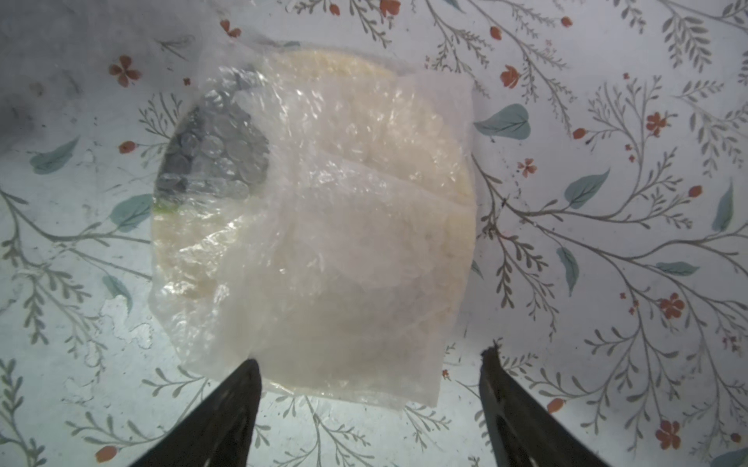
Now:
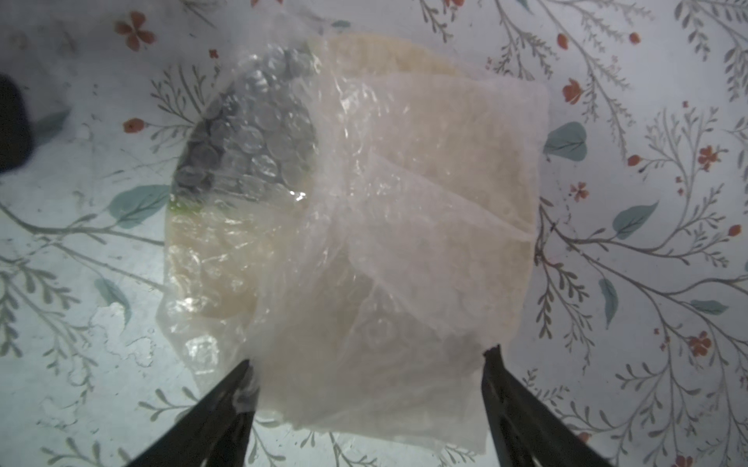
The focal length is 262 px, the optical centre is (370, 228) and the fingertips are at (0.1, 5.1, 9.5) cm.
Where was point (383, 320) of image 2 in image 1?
[335, 291]
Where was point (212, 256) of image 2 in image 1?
[188, 246]
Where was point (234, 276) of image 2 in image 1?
[207, 262]
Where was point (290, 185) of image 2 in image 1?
[248, 181]
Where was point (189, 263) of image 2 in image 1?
[169, 253]
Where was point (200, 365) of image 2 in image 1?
[182, 340]
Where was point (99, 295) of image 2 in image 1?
[106, 290]
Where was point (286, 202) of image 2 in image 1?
[245, 195]
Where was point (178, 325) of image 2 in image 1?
[162, 304]
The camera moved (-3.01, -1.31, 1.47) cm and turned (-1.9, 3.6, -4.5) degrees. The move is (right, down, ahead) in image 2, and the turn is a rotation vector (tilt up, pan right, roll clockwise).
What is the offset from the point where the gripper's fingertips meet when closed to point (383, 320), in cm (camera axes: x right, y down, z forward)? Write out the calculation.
Same point in image 1: (335, 291)
Lens distortion: small
Corrected for the turn = (335, 291) rotated by (1.9, -3.6, 4.5) degrees = (314, 279)
Disparity in x = 314 − 383 = -69 px
Pixels from centre = 314 − 370 = -56 px
Depth = (focal length × move right − pixels from centre × move ahead) / disparity = (262 × (-3.01) − (-56) × 1.47) / (-69) = (-788.62 − (-82.32)) / (-69) = -706.3 / (-69) = 10.2 cm
Right of the camera ≈ 0.5 cm
Down from the camera ≈ 3.3 cm
Offset = (right, down, depth) − fingertips = (0.5, 3.3, 10.2) − (0.1, 5.1, 9.5) = (0.4, -1.8, 0.7) cm
Is that point where the fingertips would close? maybe
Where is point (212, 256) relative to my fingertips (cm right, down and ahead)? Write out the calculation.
Same point in image 1: (188, 246)
Lens distortion: small
Corrected for the turn = (188, 246) rotated by (1.9, -3.6, 4.5) degrees = (162, 222)
Disparity in x = 162 − 212 = -50 px
Pixels from centre = 162 − 370 = -208 px
Depth = (focal length × move right − pixels from centre × move ahead) / disparity = (262 × (-3.01) − (-208) × 1.47) / (-50) = (-788.62 − (-305.76)) / (-50) = -482.86 / (-50) = 9.7 cm
Right of the camera ≈ -5.9 cm
Down from the camera ≈ 0.9 cm
Offset = (right, down, depth) − fingertips = (-5.9, 0.9, 9.7) − (0.1, 5.1, 9.5) = (-6.0, -4.2, 0.2) cm
Is that point where the fingertips would close? no
